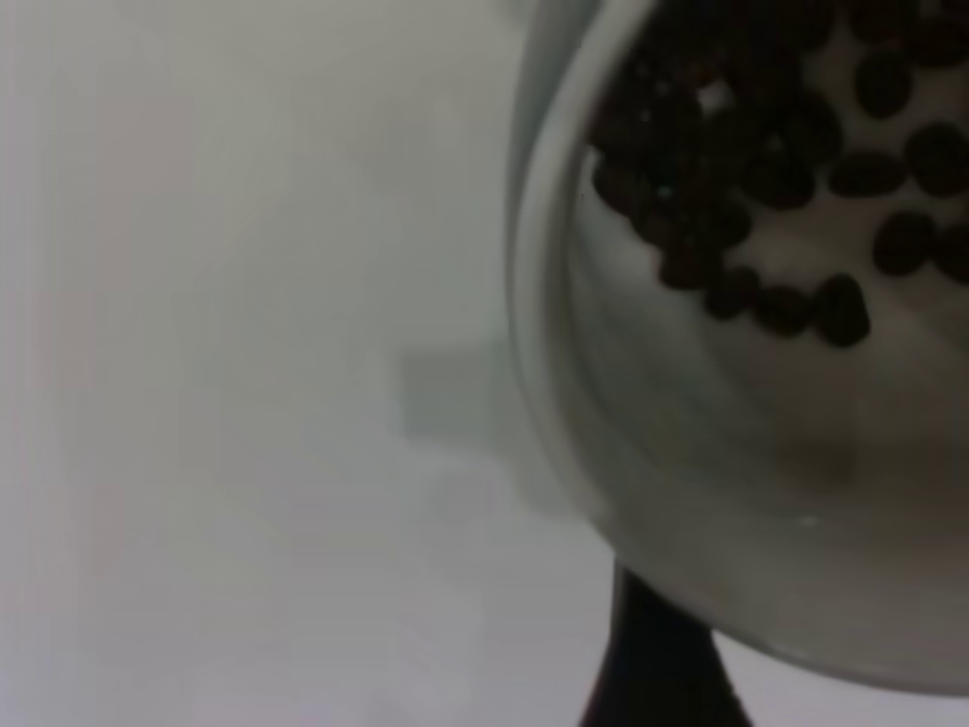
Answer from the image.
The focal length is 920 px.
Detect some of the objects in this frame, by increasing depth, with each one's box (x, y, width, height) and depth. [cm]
1. dark brown coffee bean: [854, 50, 59, 70], 14.7 cm
2. dark brown coffee bean: [781, 91, 62, 77], 15.1 cm
3. dark brown coffee bean: [828, 151, 79, 47], 15.3 cm
4. dark brown coffee bean: [740, 150, 75, 61], 15.4 cm
5. dark brown coffee bean: [872, 212, 65, 64], 15.6 cm
6. dark brown coffee bean: [592, 159, 58, 58], 15.7 cm
7. dark brown coffee bean: [693, 200, 59, 51], 15.8 cm
8. dark brown coffee bean: [631, 203, 53, 47], 15.9 cm
9. dark brown coffee bean: [659, 245, 63, 46], 16.1 cm
10. dark brown coffee bean: [704, 267, 56, 54], 16.3 cm
11. dark brown coffee bean: [754, 286, 59, 52], 16.3 cm

